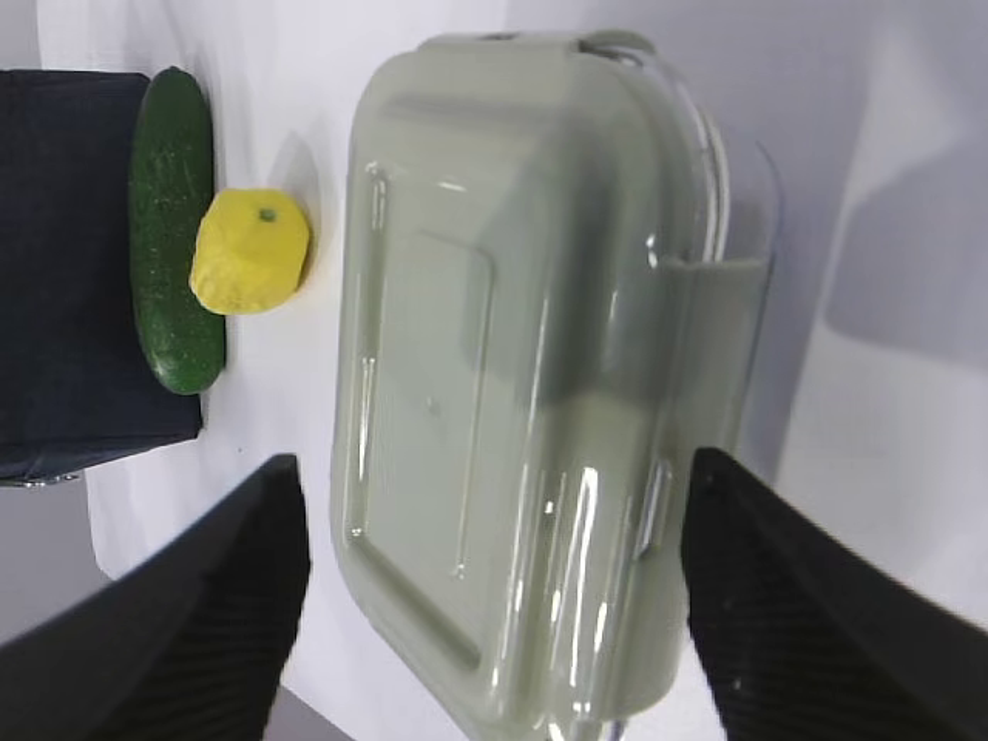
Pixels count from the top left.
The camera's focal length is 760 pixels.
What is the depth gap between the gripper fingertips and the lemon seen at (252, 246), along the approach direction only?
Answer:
I'd say 19.6 centimeters.
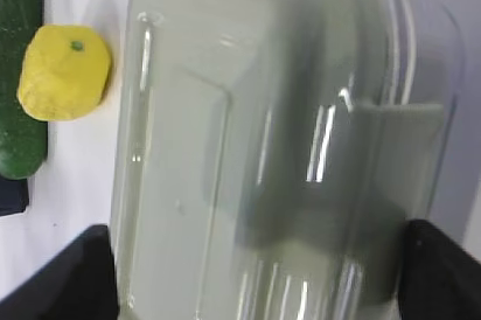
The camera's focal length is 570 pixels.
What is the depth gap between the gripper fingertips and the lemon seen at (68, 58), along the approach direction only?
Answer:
I'd say 19.0 centimeters.
